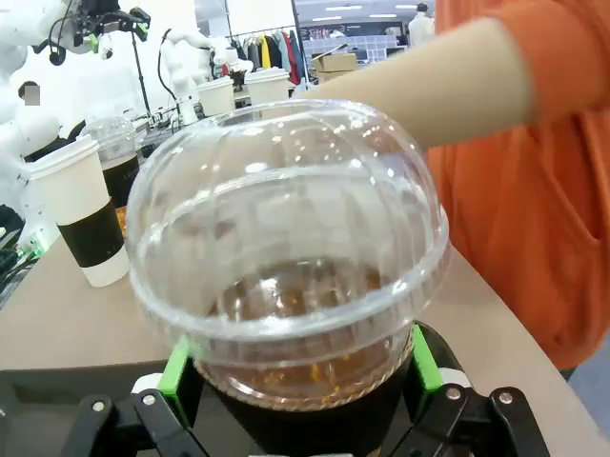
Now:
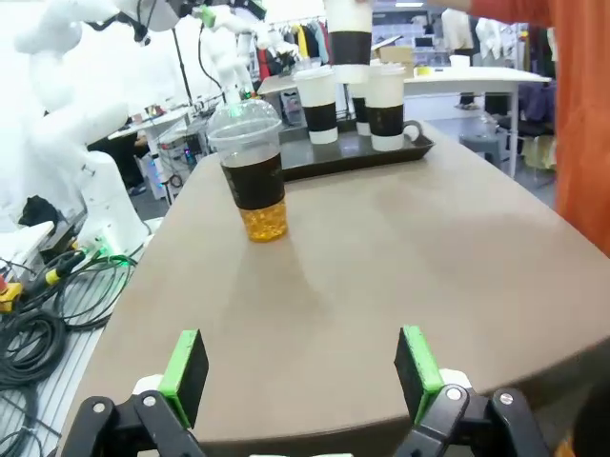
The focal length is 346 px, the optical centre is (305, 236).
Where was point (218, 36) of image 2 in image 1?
[177, 49]
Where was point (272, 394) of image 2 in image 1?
[75, 352]
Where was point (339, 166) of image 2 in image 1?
hidden
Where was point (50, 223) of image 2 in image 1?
[3, 228]
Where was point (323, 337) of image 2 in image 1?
[126, 312]
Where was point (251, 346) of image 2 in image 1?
[79, 317]
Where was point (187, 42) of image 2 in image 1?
[146, 55]
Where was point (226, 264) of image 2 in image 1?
hidden
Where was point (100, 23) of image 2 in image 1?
[38, 47]
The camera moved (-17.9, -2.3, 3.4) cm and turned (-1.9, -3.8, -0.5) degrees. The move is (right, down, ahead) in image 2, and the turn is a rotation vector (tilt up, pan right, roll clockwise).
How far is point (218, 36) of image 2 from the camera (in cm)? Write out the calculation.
Match in image 1: (177, 49)
Lens distortion: too large to triangulate
Depth ≈ 219.7 cm
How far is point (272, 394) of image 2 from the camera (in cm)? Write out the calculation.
Match in image 1: (75, 352)
Lens distortion: too large to triangulate
Depth ≈ 25.2 cm
